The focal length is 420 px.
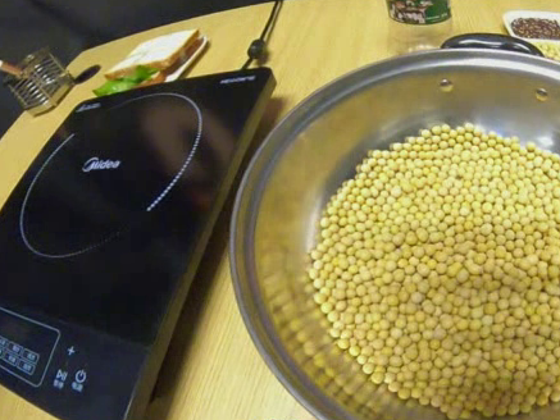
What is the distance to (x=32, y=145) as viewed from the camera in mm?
504

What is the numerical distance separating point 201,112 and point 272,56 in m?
0.182

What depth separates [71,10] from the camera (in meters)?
0.717

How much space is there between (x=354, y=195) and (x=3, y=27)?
0.983 meters

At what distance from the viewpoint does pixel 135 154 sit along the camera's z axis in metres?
0.305

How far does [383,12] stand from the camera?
1.543ft

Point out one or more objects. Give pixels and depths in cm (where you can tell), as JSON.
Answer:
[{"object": "wide steel pot", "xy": [274, 204], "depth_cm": 22.7}, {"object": "black induction cooktop", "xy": [107, 229], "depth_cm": 25.6}, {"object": "small glass cup", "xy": [41, 78]}, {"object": "sandwich", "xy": [154, 56], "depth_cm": 45.0}]

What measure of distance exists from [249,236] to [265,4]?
552mm

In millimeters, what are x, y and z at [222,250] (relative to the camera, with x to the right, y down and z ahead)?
(-39, 31, 277)

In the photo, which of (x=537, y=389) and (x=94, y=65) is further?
(x=94, y=65)

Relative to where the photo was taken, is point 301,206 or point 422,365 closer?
point 422,365

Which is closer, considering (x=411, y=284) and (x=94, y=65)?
(x=411, y=284)

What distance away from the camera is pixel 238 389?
0.208 m

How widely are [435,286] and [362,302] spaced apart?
41mm

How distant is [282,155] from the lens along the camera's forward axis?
0.763 ft

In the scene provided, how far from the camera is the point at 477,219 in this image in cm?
22.0

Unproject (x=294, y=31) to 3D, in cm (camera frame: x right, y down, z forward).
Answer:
(1.8, -26.2, 48.4)

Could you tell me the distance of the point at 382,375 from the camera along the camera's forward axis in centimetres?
17.9
